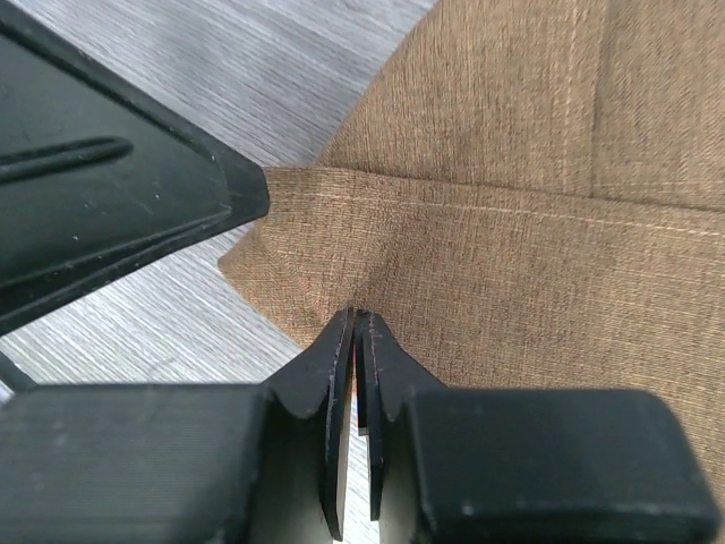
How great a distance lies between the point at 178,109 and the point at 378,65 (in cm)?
9.6

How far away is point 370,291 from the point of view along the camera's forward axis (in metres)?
0.162

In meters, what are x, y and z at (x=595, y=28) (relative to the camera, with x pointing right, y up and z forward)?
(0.072, 0.075, 0.137)

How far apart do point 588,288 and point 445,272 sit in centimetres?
5.0

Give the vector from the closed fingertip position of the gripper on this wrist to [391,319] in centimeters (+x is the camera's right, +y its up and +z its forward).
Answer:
(1.3, 0.1, 1.3)

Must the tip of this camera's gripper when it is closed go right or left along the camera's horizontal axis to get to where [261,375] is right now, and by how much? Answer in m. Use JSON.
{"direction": "left", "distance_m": 0.044}

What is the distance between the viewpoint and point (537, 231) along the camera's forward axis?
6.14 inches

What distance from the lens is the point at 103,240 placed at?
9.0cm

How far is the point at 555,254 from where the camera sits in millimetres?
156

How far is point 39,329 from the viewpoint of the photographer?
0.243m

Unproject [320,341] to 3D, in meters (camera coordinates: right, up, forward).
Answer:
(-0.011, -0.018, 0.112)

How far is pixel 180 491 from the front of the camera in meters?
0.030

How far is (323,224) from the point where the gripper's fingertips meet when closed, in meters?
0.038

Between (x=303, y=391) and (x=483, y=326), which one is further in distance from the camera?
(x=483, y=326)

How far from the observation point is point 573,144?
15.2 centimetres

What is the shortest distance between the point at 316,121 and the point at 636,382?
0.155 metres

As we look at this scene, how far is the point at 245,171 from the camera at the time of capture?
0.106 m

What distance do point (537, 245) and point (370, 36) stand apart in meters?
0.103

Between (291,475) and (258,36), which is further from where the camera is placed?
(258,36)

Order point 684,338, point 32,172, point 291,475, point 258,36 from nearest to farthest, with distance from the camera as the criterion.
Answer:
point 291,475
point 32,172
point 684,338
point 258,36

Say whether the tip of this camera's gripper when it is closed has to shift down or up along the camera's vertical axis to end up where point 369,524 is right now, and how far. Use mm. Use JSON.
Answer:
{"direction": "down", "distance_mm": 93}

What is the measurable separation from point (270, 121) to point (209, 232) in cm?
10.1

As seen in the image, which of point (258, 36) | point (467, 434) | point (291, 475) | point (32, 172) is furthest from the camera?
point (258, 36)

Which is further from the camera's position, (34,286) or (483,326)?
(483,326)

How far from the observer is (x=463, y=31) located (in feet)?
0.468

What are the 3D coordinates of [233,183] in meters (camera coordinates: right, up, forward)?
(-0.031, 0.021, 0.105)

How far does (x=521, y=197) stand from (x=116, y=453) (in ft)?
0.490
